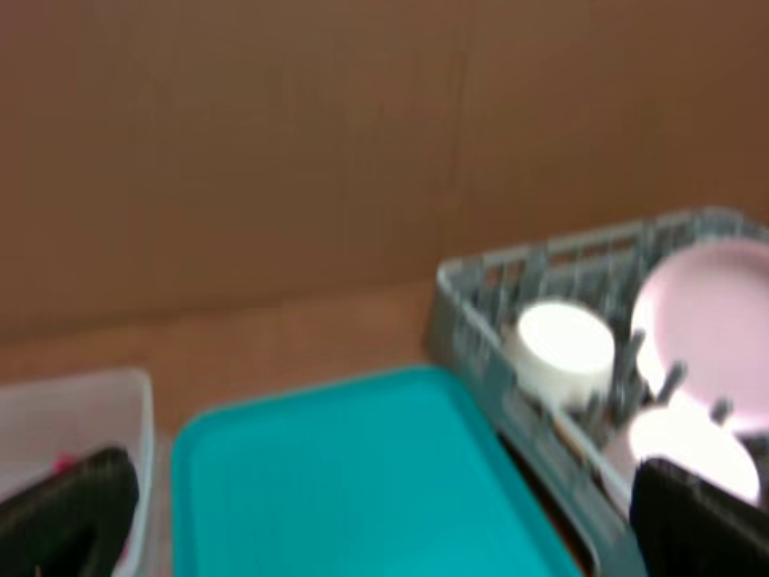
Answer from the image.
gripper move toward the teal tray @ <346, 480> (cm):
left 4, down 30, forward 28
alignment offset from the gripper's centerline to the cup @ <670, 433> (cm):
right 24, down 22
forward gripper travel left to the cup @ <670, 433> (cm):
26
